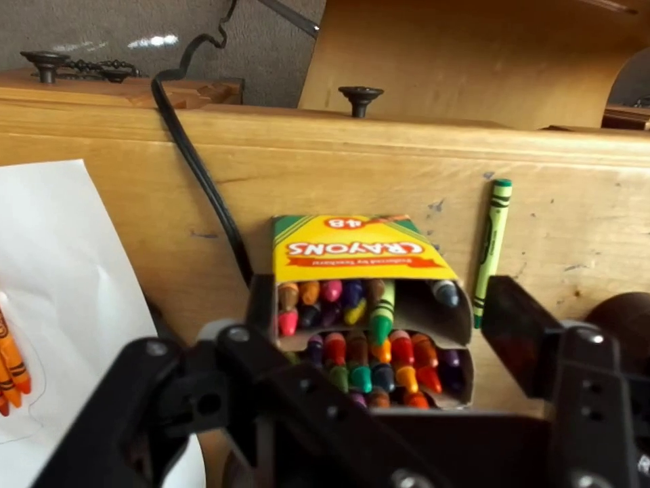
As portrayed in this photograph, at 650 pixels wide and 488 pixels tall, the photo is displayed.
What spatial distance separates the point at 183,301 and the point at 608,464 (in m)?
0.241

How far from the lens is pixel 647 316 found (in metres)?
0.279

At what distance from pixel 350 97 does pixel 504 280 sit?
0.706 ft

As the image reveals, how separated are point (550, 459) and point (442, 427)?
0.068ft

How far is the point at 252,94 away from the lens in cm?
96.7

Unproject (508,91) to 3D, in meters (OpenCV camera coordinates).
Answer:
(0.219, -0.182, 0.614)

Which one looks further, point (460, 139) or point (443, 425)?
point (460, 139)

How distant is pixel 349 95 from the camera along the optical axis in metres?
0.337

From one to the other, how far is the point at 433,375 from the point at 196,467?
0.199 m

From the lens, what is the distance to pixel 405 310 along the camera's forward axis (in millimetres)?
203

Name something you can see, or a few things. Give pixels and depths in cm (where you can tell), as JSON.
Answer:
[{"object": "crayon box", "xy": [361, 255], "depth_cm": 21.3}, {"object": "black cord", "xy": [195, 163]}]

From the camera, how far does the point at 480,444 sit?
0.089 m

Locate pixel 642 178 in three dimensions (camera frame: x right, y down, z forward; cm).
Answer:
(17.1, -3.5, 28.3)

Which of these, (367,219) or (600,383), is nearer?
(600,383)

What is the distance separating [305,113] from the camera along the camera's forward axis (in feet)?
0.995

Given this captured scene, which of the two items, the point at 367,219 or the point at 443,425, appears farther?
the point at 367,219

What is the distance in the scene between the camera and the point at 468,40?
583mm

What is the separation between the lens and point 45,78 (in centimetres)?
33.2
